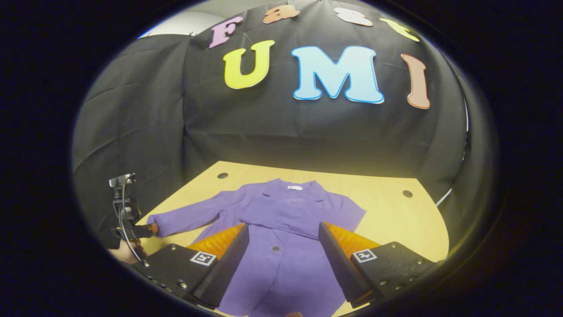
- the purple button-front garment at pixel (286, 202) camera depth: 17.2 inches.
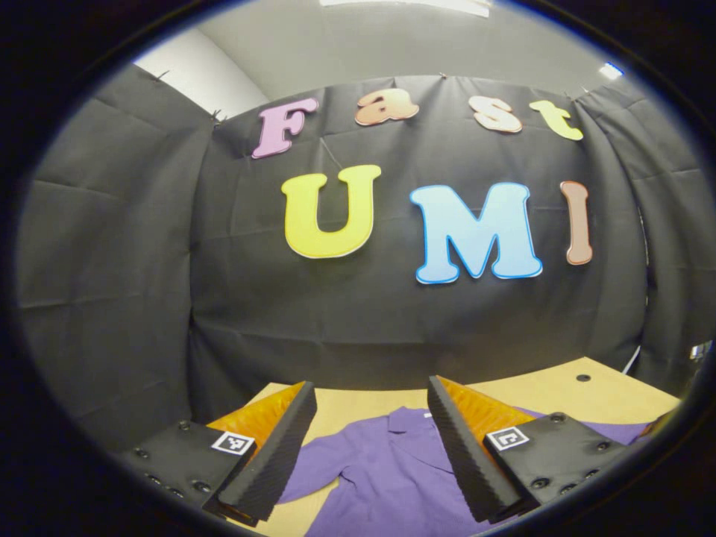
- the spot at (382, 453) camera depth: 13.3 inches.
